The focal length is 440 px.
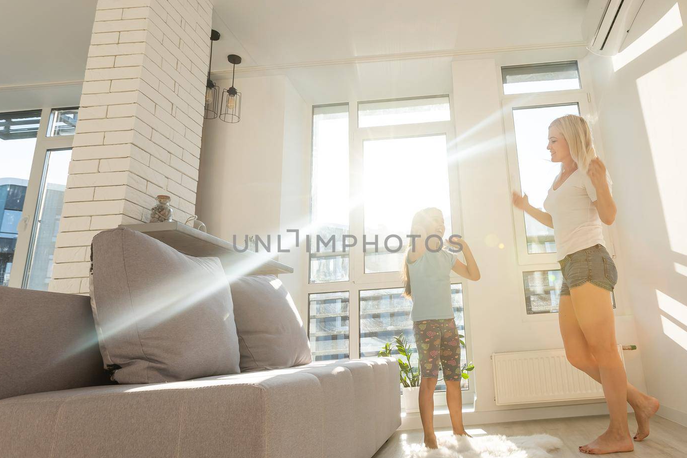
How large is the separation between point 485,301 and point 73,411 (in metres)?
2.77

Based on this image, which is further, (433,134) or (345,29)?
(433,134)

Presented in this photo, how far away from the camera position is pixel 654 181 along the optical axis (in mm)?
2616

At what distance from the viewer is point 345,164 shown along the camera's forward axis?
4.03 metres

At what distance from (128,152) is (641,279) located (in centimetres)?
315

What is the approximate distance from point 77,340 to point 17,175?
411cm

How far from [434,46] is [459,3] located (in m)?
0.44

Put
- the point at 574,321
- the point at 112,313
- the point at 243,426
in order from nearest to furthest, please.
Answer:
1. the point at 243,426
2. the point at 112,313
3. the point at 574,321

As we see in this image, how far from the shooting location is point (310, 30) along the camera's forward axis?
330 cm

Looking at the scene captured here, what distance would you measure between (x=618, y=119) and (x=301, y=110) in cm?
253

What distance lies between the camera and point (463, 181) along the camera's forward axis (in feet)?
11.1

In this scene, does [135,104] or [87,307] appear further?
[135,104]

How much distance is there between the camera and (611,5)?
271 centimetres

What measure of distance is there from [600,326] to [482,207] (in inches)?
58.1

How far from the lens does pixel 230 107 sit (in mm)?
3451

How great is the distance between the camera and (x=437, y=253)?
8.05 feet

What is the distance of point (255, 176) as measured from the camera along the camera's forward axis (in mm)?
3564

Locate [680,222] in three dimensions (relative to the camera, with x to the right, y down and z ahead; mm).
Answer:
(1797, -35, 2355)

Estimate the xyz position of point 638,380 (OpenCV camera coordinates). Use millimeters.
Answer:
(1942, 1002, 2884)

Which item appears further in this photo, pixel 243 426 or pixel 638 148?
pixel 638 148

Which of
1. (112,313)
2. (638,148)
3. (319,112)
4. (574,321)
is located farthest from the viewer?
(319,112)

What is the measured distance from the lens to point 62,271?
7.03 feet

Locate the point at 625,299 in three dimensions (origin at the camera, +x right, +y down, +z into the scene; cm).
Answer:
(196, 49, 306)
